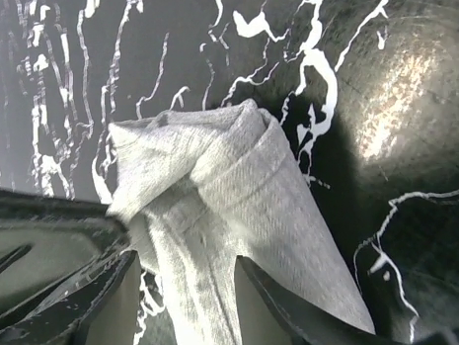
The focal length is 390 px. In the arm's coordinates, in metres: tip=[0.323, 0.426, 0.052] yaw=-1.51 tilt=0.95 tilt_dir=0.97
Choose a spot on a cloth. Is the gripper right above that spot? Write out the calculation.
Cloth: at (213, 190)
Where the gripper would land: (203, 253)
Error right in the picture ~ 0.013 m
Error up in the picture ~ 0.030 m
Picture right, in the arm's axes = (cos(yaw), sin(yaw)) = (cos(-1.51), sin(-1.51)) = (0.061, -0.998)
Picture up, in the arm's axes = (-sin(yaw), cos(yaw)) = (0.998, 0.061)
Move = error right * picture right + error up * picture up = 0.013 * (0.061, -0.998) + 0.030 * (0.998, 0.061) = (0.031, -0.011) m
Goal = tip + move = (0.323, 0.426) + (0.031, -0.011) = (0.354, 0.415) m
Length of the move = sqrt(0.031**2 + (-0.011)**2) = 0.033 m
Lined up (within 0.02 m)? 0.033 >= 0.02, so no
